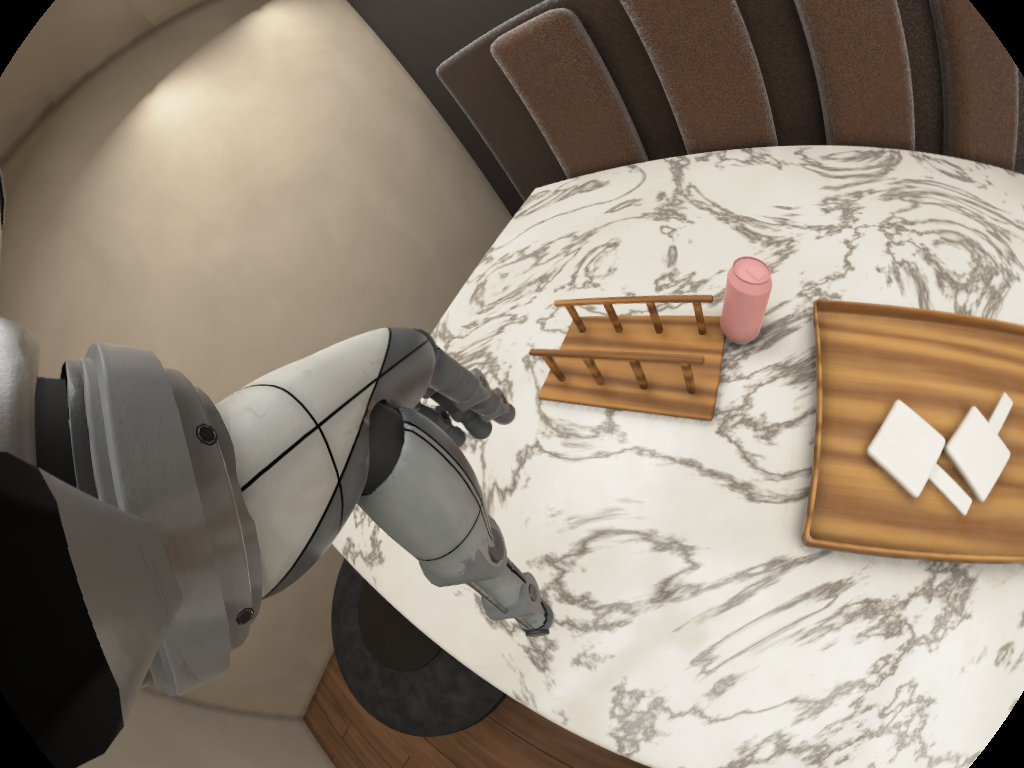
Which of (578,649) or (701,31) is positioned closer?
(578,649)

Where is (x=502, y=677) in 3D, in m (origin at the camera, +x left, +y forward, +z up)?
(0.012, 0.346, -0.368)

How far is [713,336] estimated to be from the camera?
18.41 inches

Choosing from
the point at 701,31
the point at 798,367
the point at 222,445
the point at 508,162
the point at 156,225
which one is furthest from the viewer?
the point at 508,162

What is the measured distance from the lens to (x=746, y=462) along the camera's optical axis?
1.173 feet

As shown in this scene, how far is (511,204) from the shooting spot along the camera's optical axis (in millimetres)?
1987

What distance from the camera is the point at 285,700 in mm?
1055

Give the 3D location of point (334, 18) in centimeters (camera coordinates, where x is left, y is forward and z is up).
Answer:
(87.9, 95.2, 181.0)

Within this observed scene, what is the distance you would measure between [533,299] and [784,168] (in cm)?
73.1

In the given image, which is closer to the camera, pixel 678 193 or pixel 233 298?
pixel 678 193

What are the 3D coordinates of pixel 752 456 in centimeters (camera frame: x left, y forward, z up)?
(-28.7, 35.7, -8.6)

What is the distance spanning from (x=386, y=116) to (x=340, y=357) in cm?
188.0

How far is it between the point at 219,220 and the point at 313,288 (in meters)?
0.484

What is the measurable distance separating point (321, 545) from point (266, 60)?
6.182ft

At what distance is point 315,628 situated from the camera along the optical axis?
1.255 meters

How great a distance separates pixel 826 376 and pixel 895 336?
14.7cm

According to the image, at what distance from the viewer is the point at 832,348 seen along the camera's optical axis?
0.350m

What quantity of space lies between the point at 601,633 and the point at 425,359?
383 mm

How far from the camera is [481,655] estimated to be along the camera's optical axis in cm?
37.7

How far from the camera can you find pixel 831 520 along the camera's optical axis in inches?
10.11

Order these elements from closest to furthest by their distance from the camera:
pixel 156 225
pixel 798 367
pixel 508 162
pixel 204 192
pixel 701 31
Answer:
pixel 798 367, pixel 701 31, pixel 156 225, pixel 204 192, pixel 508 162

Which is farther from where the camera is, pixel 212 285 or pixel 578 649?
pixel 212 285

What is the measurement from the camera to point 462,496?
0.092 metres
